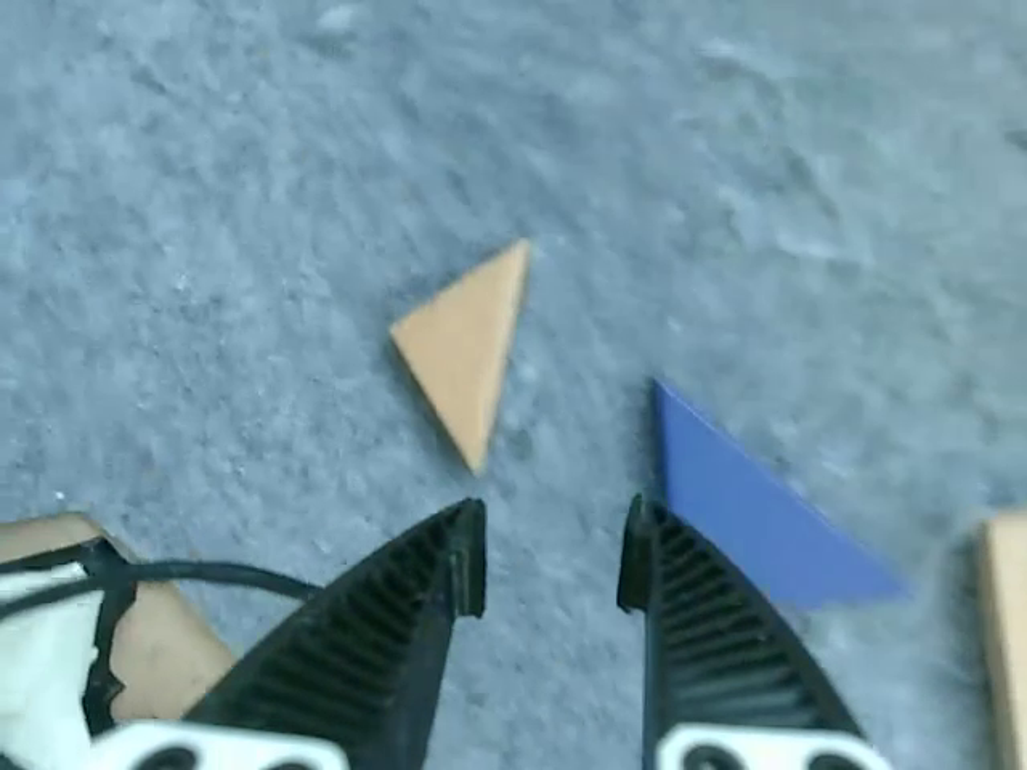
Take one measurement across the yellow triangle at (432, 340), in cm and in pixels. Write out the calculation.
Actual size ≈ 2.5 cm
Opposite edges: (390, 331), (506, 357)
Size in the image = √((506 − 390)² + (357 − 331)²) = 119 px
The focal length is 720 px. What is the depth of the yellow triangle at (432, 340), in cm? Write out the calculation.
Depth = focal length × actual size / size in the image = 720 × 2.5 / 119 = 15.1 cm
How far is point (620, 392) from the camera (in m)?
0.15
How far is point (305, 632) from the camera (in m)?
0.09
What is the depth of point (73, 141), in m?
0.16
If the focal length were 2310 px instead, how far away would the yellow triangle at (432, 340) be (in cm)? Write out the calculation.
Depth = focal length × actual size / size in the image = 2310 × 2.5 / 119 = 48.5 cm
